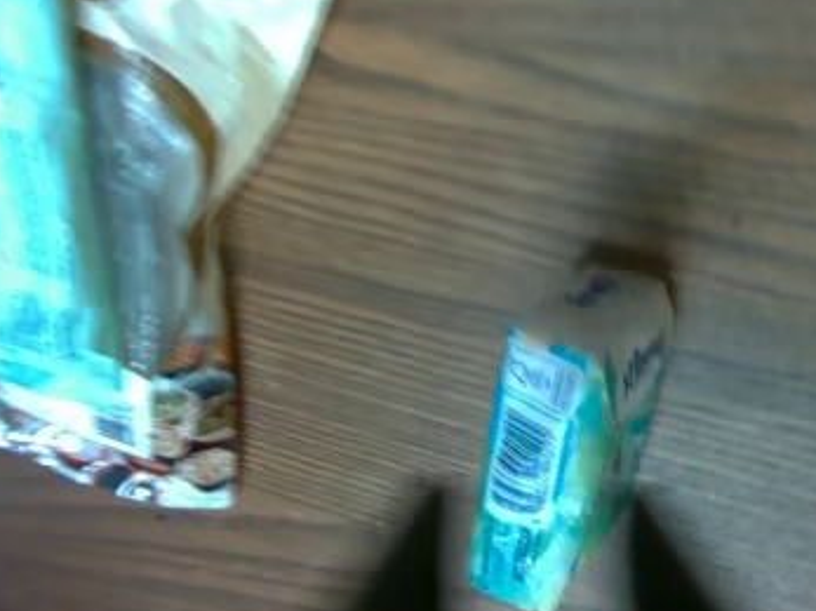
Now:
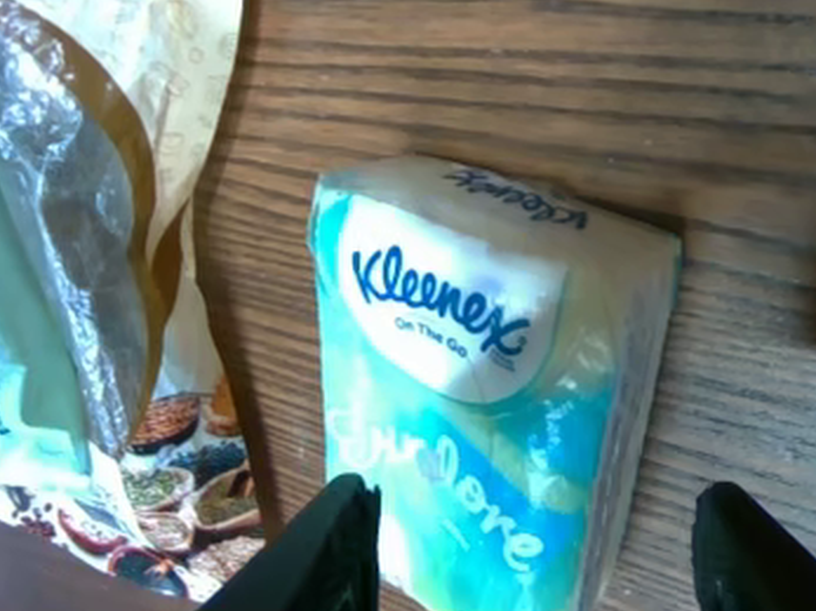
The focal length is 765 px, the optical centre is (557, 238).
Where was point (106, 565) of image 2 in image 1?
[86, 476]
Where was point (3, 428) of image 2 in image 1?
[72, 352]
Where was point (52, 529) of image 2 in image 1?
[37, 449]
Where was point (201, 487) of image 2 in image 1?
[197, 406]
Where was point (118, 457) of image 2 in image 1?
[149, 378]
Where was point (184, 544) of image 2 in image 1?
[175, 451]
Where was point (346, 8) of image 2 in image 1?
[370, 89]
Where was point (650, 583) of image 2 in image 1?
hidden
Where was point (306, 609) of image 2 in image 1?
on the gripper
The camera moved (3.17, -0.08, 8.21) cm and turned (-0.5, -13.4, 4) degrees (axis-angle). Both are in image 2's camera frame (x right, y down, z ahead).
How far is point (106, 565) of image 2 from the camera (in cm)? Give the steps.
Same point in image 1: (86, 476)
Lens distortion: small
Corrected for the turn = (86, 476) rotated by (0.5, 13.4, -4) degrees = (321, 468)
Shift in x = 321 - 106 = 215 px
Pixels from centre = 321 - 557 = -236 px
Depth = (focal length · move right - pixels from centre · move ahead) / shift = (765 · 3.17 - (-236) · 8.21) / 215 = (2425.05 - (-1937.56)) / 215 = 4362.61 / 215 = 20.3 cm
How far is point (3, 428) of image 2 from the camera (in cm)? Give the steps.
Same point in image 1: (72, 352)
Lens distortion: small
Corrected for the turn = (72, 352) rotated by (0.5, 13.4, -4) degrees = (302, 358)
Shift in x = 302 - 3 = 299 px
Pixels from centre = 302 - 557 = -255 px
Depth = (focal length · move right - pixels from centre · move ahead) / shift = (765 · 3.17 - (-255) · 8.21) / 299 = (2425.05 - (-2093.55)) / 299 = 4518.6 / 299 = 15.1 cm
